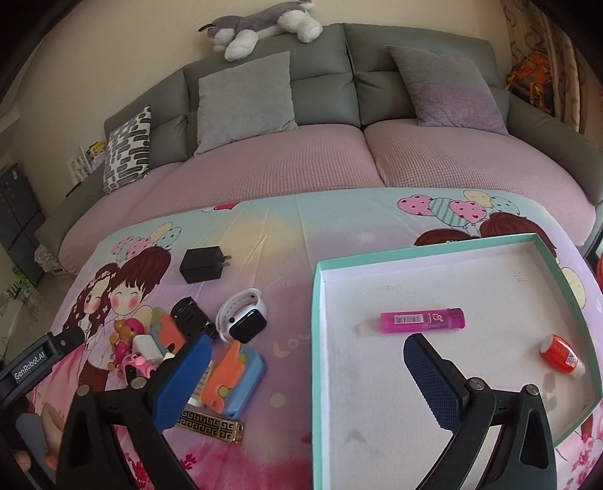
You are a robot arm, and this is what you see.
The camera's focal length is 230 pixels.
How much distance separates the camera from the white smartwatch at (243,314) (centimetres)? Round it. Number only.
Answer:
21
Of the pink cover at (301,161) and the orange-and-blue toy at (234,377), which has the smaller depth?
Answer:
orange-and-blue toy
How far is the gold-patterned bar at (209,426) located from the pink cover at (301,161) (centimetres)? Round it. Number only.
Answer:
52
